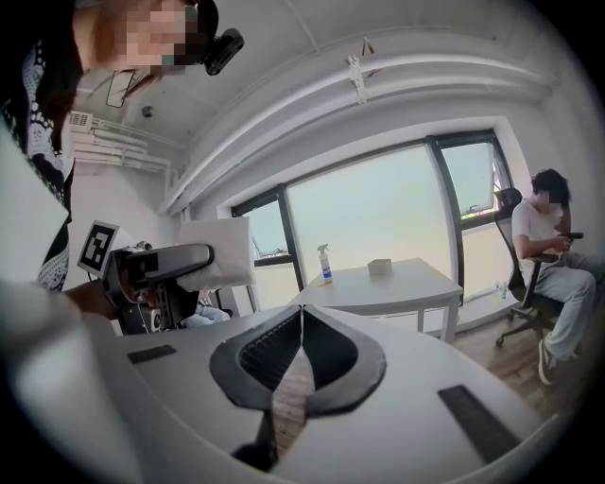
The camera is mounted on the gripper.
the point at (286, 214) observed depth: 157 centimetres
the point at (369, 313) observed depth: 51 centimetres
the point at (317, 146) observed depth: 112 centimetres
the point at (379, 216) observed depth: 127 centimetres
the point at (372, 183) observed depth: 127 centimetres
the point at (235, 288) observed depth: 174 centimetres
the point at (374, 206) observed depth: 128 centimetres
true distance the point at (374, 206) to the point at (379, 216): 11 centimetres
